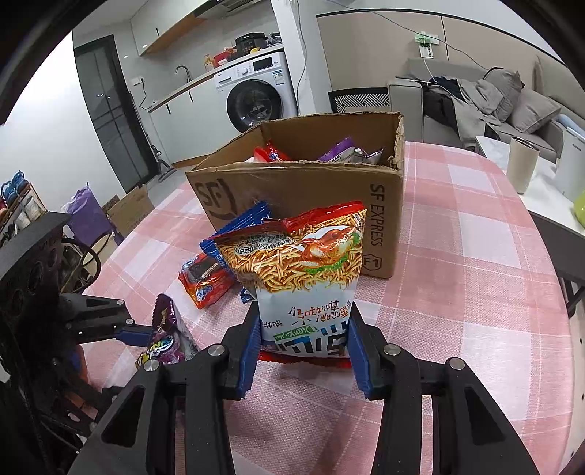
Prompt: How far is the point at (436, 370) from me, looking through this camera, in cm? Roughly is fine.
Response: 7

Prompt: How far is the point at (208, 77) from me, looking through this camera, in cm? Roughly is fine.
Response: 150

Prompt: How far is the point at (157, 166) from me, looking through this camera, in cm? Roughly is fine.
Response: 244

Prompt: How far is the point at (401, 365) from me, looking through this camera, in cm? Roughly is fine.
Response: 7

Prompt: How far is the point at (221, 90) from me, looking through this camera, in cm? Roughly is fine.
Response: 155

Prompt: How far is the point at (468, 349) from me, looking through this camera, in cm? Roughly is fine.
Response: 14

